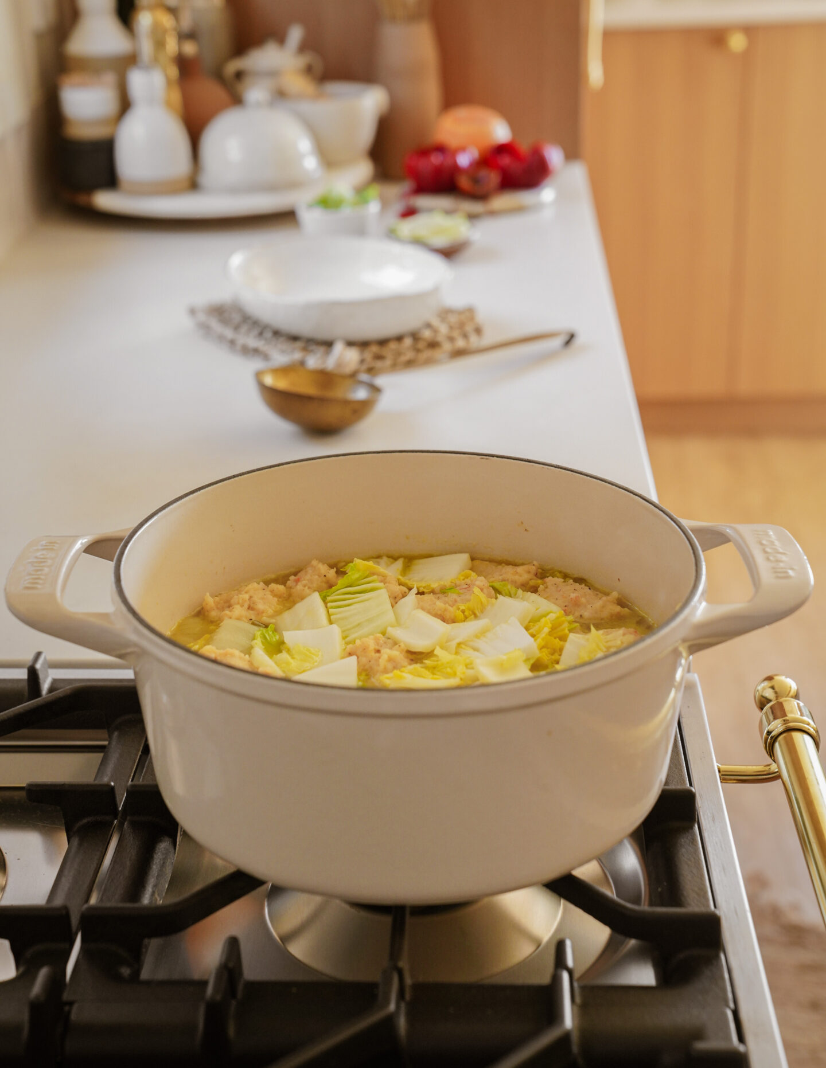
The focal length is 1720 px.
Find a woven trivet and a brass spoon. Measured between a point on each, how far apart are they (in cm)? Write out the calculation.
Woven trivet: at (343, 357), depth ≈ 152.6 cm
Brass spoon: at (345, 391), depth ≈ 142.9 cm
Difference in the image plane ≈ 3.9 cm
Depth difference = 152.6 − 142.9 = 9.7 cm
Total distance = √(difference in the image plane² + depth difference²) = √(3.9² + 9.7²) = 10.5 cm
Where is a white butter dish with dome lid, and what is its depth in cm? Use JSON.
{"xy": [257, 148], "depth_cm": 194.4}
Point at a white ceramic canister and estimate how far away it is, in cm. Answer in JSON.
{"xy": [151, 139], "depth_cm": 195.3}
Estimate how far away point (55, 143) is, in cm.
205.8
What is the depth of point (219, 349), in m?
1.59
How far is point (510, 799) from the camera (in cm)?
93.3
